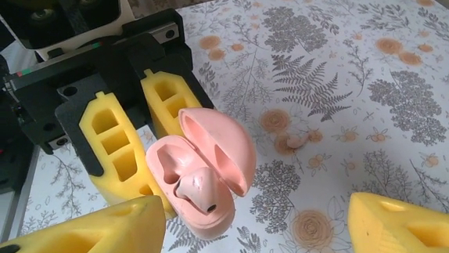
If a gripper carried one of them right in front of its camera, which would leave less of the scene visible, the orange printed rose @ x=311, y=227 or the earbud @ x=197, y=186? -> The orange printed rose
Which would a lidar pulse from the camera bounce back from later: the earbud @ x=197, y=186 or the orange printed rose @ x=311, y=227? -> The orange printed rose
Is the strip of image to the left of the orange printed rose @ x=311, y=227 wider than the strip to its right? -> Yes
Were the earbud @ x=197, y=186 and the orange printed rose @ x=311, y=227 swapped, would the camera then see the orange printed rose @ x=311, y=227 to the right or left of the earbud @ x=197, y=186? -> Left
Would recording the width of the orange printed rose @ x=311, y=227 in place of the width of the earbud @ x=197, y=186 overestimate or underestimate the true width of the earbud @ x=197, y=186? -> Overestimate
